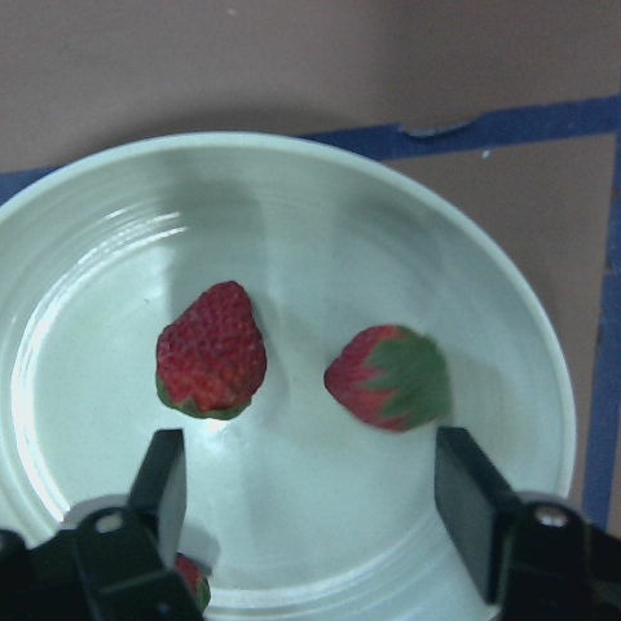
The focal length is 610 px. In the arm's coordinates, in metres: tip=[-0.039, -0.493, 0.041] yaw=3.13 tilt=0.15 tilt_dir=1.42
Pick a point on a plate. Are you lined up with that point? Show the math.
Plate: pixel (25, 387)
Going straight down, the gripper lands at: (308, 390)
Offset right in the picture ~ -0.090 m
Offset up in the picture ~ 0.003 m
Picture right, in the arm's axes = (cos(yaw), sin(yaw)) = (cos(3.13), sin(3.13)) = (-1.000, 0.012)
Picture up, in the arm's axes = (-sin(yaw), cos(yaw)) = (-0.012, -1.000)
Move = offset right * picture right + offset up * picture up = -0.090 * (-1.000, 0.012) + 0.003 * (-0.012, -1.000) = (0.090, -0.004) m
New position = tip + move = (-0.039, -0.493) + (0.090, -0.004) = (0.051, -0.497) m
Distance to move = sqrt(0.090**2 + (-0.004)**2) = 0.090 m
Lined up (within 0.02 m)? 0.090 >= 0.02, so no
